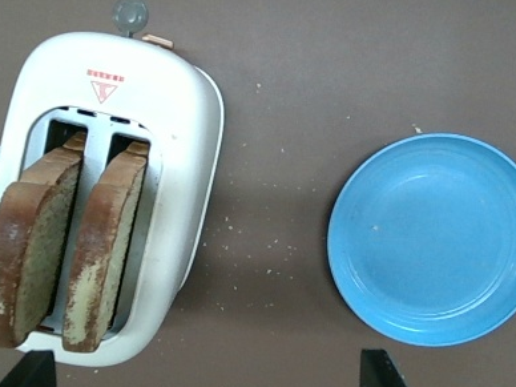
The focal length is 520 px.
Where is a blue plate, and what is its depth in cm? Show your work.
Location: (438, 236)
Edges: (436, 134), (436, 345)
Apparent span = 345 − 134 = 211 px
True span ≈ 19.6 cm
Depth = focal length × true span / apparent span = 520 × 19.6 / 211 = 48.3 cm
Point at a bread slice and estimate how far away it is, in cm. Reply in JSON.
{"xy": [23, 258], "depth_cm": 26.0}
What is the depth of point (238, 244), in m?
0.49
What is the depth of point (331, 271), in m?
0.47
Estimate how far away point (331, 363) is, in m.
0.50
